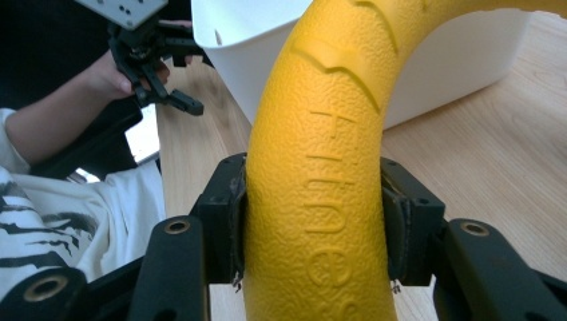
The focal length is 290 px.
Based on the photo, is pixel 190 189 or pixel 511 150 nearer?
pixel 511 150

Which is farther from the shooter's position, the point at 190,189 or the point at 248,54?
the point at 190,189

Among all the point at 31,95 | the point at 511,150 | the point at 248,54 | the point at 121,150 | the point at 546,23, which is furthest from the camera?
the point at 31,95

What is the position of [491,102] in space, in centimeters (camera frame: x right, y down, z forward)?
(18.9, -5.2, 26.1)

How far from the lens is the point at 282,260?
0.073 m

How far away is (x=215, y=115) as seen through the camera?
39.2 cm

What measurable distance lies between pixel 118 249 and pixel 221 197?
0.362 m

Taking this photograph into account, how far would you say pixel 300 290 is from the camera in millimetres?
71

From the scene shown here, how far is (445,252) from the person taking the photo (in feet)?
0.221

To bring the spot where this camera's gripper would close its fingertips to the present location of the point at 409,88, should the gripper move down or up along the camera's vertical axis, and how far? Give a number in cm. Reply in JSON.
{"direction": "up", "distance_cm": 6.5}

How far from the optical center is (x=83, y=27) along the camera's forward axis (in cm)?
111.5

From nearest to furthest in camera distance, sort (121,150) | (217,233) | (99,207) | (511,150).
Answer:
(217,233), (511,150), (99,207), (121,150)

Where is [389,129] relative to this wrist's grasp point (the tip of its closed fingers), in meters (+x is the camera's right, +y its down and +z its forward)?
(0.095, -0.037, 0.170)

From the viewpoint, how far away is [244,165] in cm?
9.4

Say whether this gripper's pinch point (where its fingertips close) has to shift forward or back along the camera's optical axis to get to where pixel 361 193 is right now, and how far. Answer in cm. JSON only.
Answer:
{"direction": "back", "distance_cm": 3.7}

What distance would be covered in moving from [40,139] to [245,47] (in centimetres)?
46.9

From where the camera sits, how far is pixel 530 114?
243 millimetres

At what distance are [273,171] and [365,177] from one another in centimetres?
2.4

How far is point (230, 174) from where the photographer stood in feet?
0.285

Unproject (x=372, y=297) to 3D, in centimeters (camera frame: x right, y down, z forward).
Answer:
(2.2, 3.4, 7.2)

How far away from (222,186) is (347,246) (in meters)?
0.036

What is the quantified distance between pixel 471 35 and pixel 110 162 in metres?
0.581

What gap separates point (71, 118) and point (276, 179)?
501mm

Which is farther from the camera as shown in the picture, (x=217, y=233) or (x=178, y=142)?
(x=178, y=142)

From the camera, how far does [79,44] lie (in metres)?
1.155

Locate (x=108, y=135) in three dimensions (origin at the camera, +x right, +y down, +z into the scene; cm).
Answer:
(-31.0, -4.3, 51.5)

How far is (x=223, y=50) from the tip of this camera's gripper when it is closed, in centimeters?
11.1
